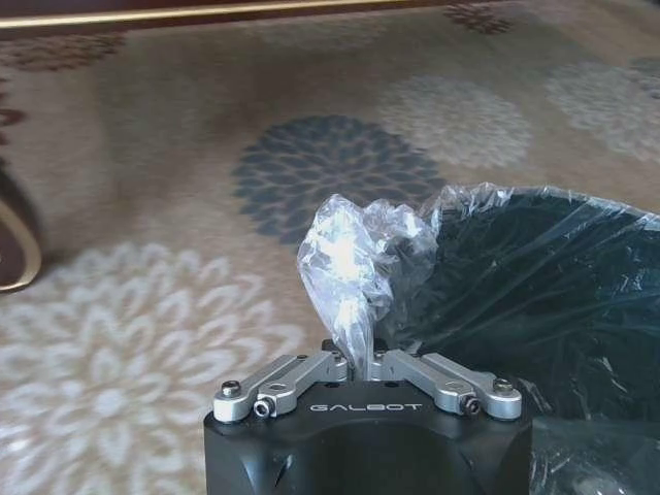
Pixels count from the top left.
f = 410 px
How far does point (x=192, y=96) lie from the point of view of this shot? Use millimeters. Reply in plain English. The camera is separated from point (x=192, y=96) by 810mm.
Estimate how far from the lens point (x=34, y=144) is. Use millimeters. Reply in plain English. Point (x=34, y=144) lies at roughly 674mm from the camera.
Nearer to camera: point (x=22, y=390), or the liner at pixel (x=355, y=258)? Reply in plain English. Comparing point (x=22, y=390) and the liner at pixel (x=355, y=258), the smaller distance from the camera belongs to the liner at pixel (x=355, y=258).
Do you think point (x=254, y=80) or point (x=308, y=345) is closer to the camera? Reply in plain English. Weighing point (x=254, y=80) against point (x=308, y=345) for camera distance, the nearer is point (x=308, y=345).
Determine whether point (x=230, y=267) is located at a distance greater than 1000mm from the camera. No.
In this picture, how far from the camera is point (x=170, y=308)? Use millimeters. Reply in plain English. Measured from the camera, point (x=170, y=308) is 524mm away.
